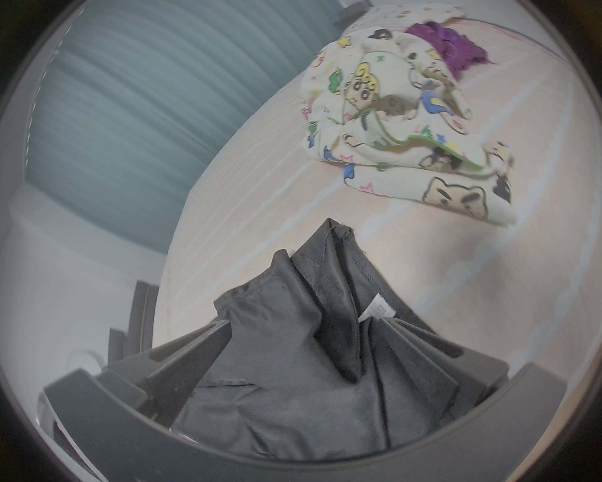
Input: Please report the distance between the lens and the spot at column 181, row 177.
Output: About 1.300 m.
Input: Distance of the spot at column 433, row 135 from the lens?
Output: About 0.078 m.
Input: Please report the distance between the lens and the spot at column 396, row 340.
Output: About 0.068 m.
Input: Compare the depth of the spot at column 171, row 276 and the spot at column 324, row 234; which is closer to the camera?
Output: The spot at column 324, row 234.
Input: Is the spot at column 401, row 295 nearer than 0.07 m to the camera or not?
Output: No.
